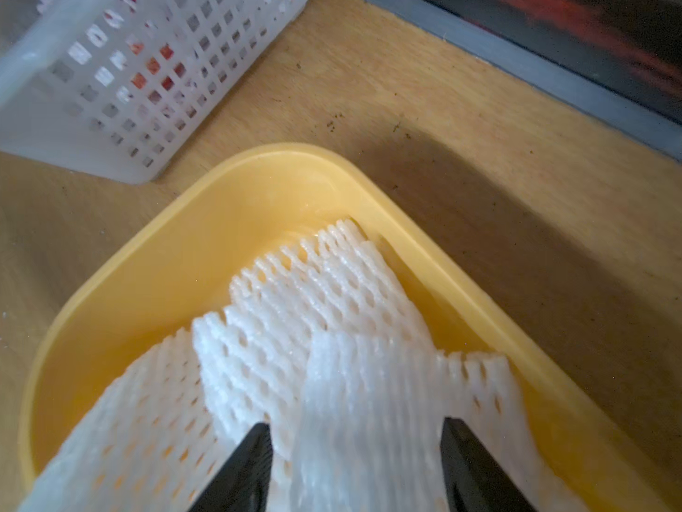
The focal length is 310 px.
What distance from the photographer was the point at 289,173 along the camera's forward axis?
14.2 centimetres

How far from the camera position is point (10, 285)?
0.764 ft

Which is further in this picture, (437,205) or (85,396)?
(437,205)

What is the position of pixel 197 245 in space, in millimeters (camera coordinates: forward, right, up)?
(149, -67, 5)

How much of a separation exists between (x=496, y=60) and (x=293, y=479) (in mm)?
247

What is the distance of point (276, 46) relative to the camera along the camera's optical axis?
243mm

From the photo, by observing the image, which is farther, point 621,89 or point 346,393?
point 621,89

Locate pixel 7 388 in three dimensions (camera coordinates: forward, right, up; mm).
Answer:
(209, -217, -81)

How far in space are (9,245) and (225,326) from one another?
230mm

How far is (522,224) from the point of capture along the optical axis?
0.553 feet

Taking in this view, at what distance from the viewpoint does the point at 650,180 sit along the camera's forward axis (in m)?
0.16

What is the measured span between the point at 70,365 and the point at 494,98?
0.26 metres

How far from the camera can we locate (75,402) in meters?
0.13

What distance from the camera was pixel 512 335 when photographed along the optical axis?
101 mm

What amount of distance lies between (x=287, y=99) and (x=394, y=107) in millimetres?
77

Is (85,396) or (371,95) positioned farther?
(371,95)

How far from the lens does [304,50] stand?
236 mm

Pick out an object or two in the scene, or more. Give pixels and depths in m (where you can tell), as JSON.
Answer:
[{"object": "yellow tray", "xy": [284, 151], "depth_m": 0.134}, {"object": "foam net", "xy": [372, 384]}]
